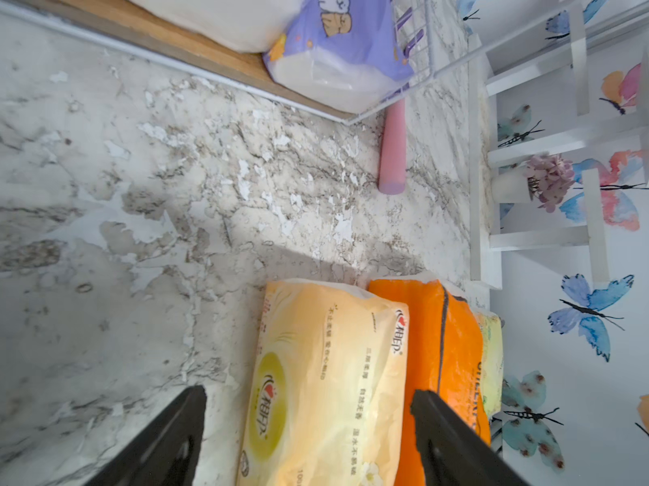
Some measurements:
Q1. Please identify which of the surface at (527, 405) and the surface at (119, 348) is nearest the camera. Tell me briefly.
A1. The surface at (119, 348) is closer to the camera.

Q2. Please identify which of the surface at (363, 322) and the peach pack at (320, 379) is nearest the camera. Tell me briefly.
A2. The peach pack at (320, 379) is closer to the camera.

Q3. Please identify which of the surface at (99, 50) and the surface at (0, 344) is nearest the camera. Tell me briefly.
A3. The surface at (0, 344) is closer to the camera.

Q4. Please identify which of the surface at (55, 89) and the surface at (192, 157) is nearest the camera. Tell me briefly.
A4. The surface at (55, 89) is closer to the camera.

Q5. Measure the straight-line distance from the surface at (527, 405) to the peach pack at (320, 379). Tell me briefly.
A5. About 61.1 cm.

